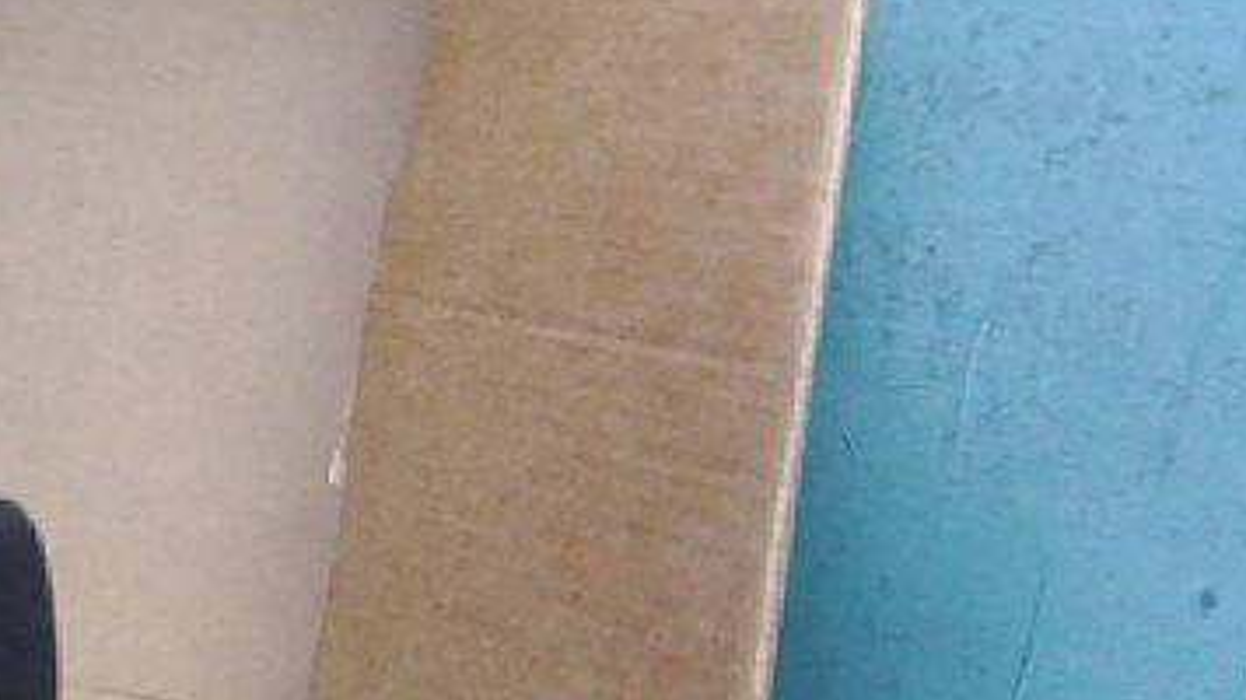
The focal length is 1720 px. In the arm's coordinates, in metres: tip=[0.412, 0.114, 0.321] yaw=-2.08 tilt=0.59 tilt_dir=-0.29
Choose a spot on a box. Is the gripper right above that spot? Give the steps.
Box: pixel (330, 50)
Going straight down, the gripper lands at: (769, 594)
Error right in the picture ≈ -0.102 m
Error up in the picture ≈ 0.111 m
Picture right, in the arm's axes = (cos(yaw), sin(yaw)) = (cos(-2.08), sin(-2.08)) = (-0.487, -0.873)
Picture up, in the arm's axes = (-sin(yaw), cos(yaw)) = (0.873, -0.487)
Move = error right × picture right + error up × picture up = -0.102 × (-0.487, -0.873) + 0.111 × (0.873, -0.487) = (0.147, 0.035) m
Target = tip + move = (0.412, 0.114) + (0.147, 0.035) = (0.559, 0.149) m
Distance to move = √(0.147² + 0.035²) = 0.151 m
Lined up (within 0.02 m)? 0.151 ≥ 0.02, so no
